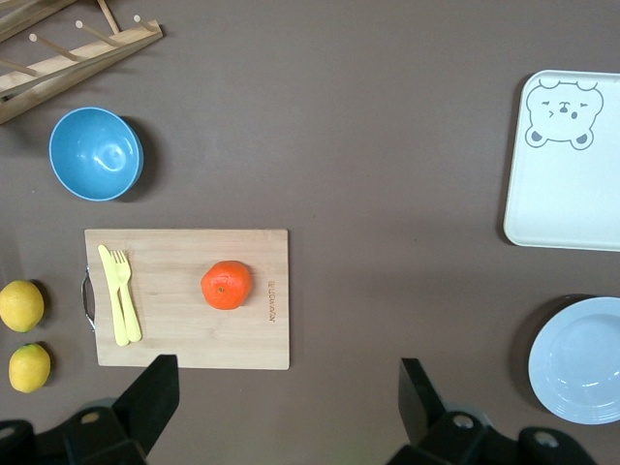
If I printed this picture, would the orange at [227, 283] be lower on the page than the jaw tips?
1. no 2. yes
1
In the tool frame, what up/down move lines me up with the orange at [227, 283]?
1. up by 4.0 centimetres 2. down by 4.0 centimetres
2
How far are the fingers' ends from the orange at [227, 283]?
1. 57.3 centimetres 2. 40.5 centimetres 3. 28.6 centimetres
2
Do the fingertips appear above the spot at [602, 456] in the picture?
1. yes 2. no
1
